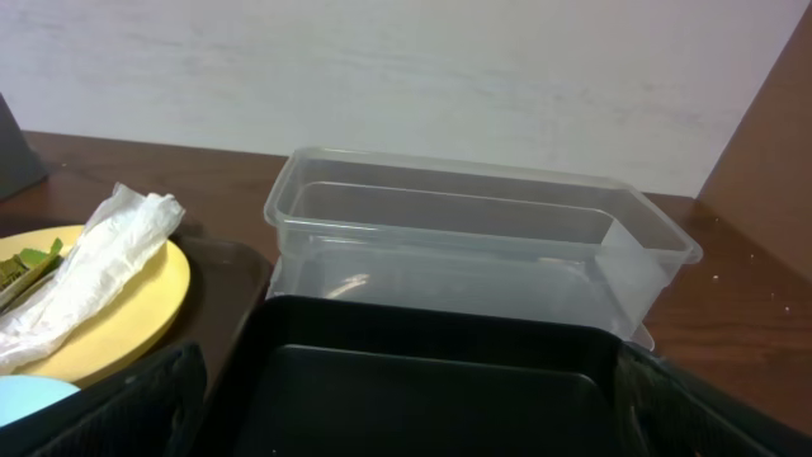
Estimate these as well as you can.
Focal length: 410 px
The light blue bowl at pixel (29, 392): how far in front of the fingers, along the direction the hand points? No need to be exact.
8 centimetres

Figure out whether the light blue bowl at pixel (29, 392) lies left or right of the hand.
left

